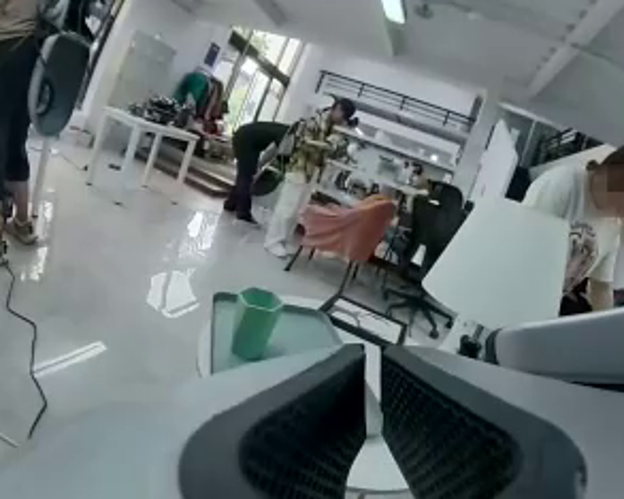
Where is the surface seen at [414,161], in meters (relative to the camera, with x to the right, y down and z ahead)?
(1.222, -1.058, 3.636)

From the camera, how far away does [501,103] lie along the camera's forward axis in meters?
3.356

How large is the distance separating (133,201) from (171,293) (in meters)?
1.551

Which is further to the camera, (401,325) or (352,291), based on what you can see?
(352,291)

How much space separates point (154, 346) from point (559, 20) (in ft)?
11.862

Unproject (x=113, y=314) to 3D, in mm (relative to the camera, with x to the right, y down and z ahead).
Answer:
(-934, 324, 1472)

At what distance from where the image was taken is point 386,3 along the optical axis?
2233 mm

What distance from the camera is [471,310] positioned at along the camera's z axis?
0.380 meters

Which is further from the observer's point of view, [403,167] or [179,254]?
[403,167]

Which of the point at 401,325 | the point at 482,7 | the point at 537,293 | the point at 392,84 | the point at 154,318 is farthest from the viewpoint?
the point at 392,84

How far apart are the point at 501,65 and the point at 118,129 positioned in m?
5.082

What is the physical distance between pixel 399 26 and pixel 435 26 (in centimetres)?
46.8

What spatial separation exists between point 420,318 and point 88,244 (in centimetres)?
248.0

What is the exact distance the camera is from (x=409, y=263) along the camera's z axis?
2.460 metres

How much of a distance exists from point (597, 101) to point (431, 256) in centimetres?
290.9

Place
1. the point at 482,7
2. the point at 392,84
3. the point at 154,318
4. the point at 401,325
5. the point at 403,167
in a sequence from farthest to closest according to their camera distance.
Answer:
the point at 392,84, the point at 403,167, the point at 482,7, the point at 154,318, the point at 401,325

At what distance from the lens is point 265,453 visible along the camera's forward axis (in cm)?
7.5

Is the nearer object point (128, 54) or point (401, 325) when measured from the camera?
point (401, 325)

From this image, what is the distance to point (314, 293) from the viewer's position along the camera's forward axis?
8.161 feet

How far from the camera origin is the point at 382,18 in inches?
122.50

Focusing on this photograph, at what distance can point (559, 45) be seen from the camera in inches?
81.46

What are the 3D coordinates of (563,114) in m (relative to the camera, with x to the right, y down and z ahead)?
(3.143, -1.637, 3.038)

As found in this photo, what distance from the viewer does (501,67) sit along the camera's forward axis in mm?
3015
